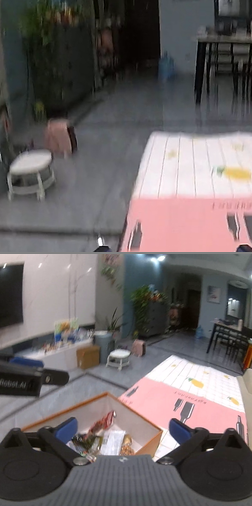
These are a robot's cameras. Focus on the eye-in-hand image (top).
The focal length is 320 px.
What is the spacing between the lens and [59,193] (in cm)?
167.5

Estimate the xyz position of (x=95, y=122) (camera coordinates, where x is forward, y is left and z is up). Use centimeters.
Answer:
(297.9, 29.0, 3.8)

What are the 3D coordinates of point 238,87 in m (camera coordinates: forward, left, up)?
(4.236, -1.556, 0.580)

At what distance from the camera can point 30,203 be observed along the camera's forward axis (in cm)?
159.9

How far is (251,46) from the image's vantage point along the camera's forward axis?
141.62 inches

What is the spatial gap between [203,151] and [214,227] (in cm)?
42.8

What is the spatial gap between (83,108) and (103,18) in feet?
8.224

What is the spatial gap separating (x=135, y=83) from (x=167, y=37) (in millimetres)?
1037

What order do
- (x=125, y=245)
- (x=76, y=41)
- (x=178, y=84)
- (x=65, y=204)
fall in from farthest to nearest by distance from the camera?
(x=178, y=84)
(x=76, y=41)
(x=65, y=204)
(x=125, y=245)

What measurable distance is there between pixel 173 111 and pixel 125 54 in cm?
295.6

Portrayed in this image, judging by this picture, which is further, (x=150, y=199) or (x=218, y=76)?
(x=218, y=76)

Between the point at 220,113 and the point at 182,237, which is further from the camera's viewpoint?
the point at 220,113

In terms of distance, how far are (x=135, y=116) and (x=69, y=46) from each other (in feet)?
3.607

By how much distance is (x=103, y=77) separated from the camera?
5199 mm

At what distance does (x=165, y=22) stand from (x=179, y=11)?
301mm

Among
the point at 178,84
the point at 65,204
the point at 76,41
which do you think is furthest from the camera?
the point at 178,84

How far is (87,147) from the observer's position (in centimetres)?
234.4

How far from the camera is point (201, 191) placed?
77.3 centimetres

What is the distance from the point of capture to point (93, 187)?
1711mm

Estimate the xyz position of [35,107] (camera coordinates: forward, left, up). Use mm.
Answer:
(3176, 934, 209)

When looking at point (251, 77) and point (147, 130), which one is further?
point (251, 77)

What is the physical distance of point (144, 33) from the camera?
5.700 metres

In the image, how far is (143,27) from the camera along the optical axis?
223.33 inches
